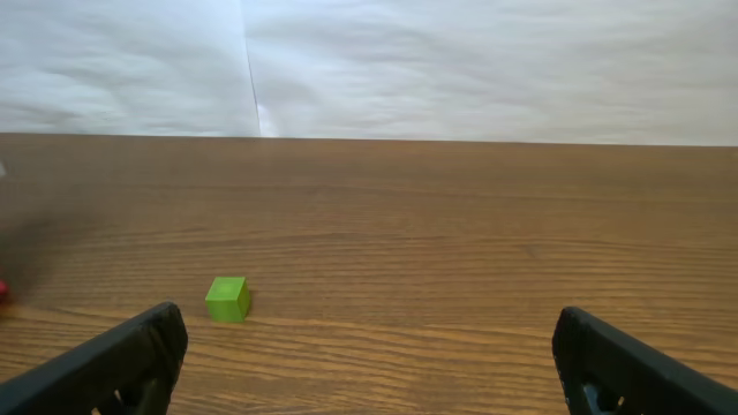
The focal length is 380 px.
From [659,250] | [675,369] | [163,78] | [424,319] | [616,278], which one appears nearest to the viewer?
[675,369]

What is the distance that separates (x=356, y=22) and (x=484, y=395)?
496 mm

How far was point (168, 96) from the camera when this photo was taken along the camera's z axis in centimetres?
62.3

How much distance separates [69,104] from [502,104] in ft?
2.383

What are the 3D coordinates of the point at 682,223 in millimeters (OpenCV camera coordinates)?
(361, 13, 429)

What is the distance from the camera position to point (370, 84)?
58.8 centimetres

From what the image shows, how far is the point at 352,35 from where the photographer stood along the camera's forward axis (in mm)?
548

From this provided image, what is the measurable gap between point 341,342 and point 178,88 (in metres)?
0.526

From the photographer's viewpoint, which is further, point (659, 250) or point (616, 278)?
point (659, 250)

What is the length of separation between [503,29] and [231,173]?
0.438m

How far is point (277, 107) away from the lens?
61.9 centimetres

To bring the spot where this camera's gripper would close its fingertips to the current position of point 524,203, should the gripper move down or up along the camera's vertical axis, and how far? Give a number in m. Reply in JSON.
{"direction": "up", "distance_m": 0.041}

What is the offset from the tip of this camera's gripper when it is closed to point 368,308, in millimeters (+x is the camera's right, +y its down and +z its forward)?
(1, 54, 229)

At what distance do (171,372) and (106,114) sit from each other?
720 millimetres

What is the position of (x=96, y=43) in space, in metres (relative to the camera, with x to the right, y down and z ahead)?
(-0.422, -0.262, 0.583)

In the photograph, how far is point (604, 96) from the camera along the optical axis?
0.573 metres

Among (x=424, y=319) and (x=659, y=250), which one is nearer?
(x=424, y=319)

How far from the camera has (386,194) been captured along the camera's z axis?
1.614 ft

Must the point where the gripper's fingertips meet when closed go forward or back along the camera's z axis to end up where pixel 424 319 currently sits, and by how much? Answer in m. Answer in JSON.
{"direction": "forward", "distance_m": 0.217}

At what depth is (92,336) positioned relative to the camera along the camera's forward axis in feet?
1.002

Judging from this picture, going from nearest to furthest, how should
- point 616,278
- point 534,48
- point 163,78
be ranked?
1. point 616,278
2. point 534,48
3. point 163,78

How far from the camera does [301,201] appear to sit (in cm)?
47.7

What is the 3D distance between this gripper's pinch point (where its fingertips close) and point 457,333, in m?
0.227

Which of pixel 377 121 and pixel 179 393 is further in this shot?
pixel 377 121

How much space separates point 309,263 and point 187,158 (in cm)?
33.2

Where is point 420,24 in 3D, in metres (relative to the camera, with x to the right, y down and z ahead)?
(0.075, -0.265, 0.534)

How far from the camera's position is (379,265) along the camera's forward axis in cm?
37.6
